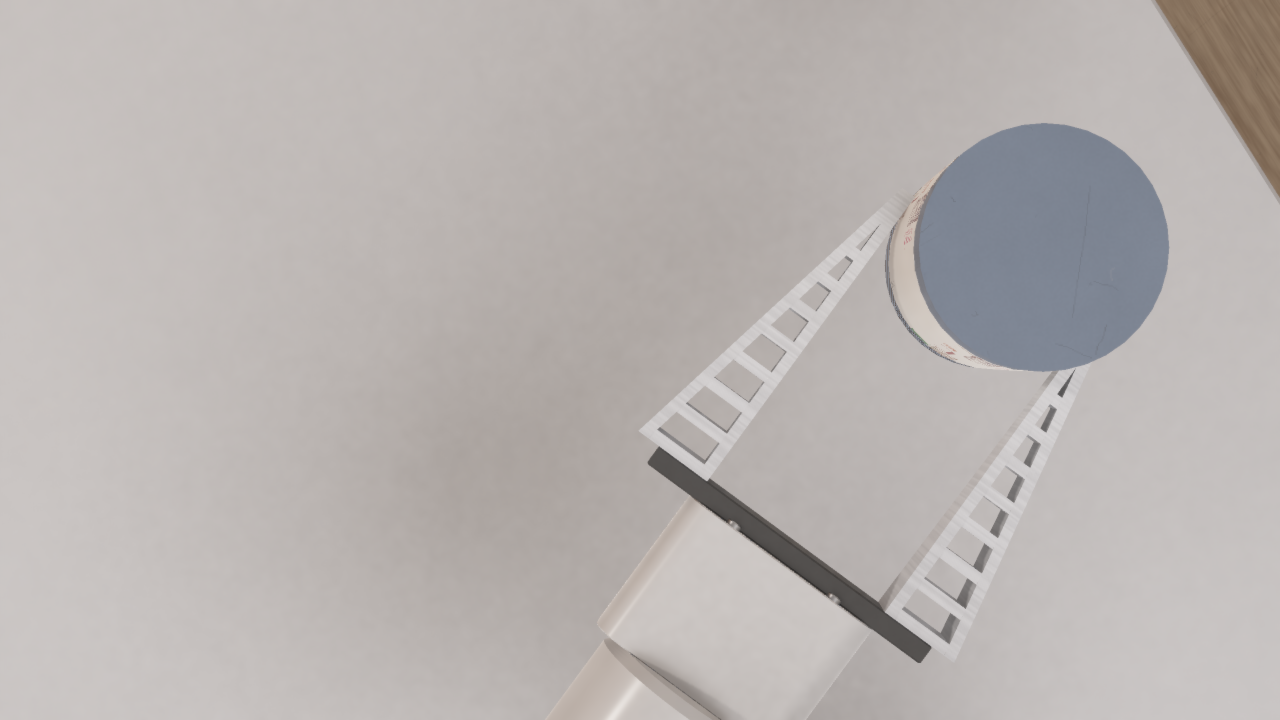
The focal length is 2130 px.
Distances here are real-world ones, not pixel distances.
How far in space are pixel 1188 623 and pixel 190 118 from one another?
1.415 ft

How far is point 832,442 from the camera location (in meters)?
0.82

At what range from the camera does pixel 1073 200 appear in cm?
51.7

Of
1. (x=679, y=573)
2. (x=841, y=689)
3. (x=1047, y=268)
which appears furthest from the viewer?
(x=841, y=689)

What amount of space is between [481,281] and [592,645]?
0.15 metres

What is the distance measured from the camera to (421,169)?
833mm

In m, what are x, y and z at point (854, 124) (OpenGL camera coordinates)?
(0.083, 0.091, -0.825)

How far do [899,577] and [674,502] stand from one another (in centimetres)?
22.3

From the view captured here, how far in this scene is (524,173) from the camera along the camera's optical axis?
0.83 metres

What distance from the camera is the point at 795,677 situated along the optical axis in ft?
1.92

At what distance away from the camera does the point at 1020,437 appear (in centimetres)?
58.8

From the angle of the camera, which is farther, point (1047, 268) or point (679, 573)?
point (679, 573)

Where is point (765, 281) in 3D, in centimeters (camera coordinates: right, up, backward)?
(4.8, 3.0, -82.2)

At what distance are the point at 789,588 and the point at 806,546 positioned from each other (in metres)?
0.23

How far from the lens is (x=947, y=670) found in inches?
31.80

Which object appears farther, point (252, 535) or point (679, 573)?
point (252, 535)

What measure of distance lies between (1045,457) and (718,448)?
0.09 meters

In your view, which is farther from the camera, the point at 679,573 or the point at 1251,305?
the point at 1251,305

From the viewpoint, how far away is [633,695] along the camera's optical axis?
57.6cm

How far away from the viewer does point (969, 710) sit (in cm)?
80.6

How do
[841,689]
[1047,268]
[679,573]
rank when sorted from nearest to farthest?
[1047,268], [679,573], [841,689]

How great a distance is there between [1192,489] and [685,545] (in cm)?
29.6

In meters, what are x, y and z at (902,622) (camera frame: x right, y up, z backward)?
(0.072, -0.072, -0.585)
